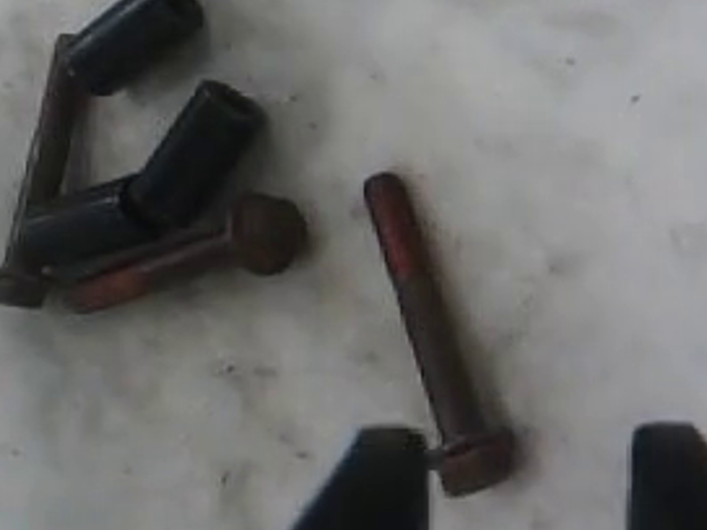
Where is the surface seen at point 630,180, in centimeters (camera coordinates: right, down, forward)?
(5.9, -1.8, 26.7)

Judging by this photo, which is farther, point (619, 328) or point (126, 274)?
point (126, 274)

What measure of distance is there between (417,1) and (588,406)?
0.104 metres

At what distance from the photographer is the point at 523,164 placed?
11.11 inches

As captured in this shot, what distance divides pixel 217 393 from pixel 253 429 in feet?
0.047

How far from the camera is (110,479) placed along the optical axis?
344 millimetres

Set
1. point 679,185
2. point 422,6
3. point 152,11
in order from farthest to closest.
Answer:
point 152,11, point 422,6, point 679,185

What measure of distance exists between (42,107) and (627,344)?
177mm

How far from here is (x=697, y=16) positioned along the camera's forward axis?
0.261m

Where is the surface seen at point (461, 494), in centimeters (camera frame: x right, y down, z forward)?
(2.3, 4.8, 27.3)

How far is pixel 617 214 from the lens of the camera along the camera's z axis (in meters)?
0.269

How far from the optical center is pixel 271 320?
318 millimetres

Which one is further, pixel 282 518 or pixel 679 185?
pixel 282 518

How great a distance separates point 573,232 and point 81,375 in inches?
5.70

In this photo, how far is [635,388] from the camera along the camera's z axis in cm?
26.4

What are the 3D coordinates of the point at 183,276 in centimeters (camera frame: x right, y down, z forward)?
(-4.1, 0.3, 32.6)

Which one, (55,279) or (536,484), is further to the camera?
(55,279)

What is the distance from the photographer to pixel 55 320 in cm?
35.9

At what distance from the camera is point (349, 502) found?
0.101m

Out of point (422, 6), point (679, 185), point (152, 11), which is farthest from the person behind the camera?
point (152, 11)

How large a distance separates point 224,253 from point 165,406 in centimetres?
4.6

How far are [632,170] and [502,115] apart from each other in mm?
35

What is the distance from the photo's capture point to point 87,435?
349 mm
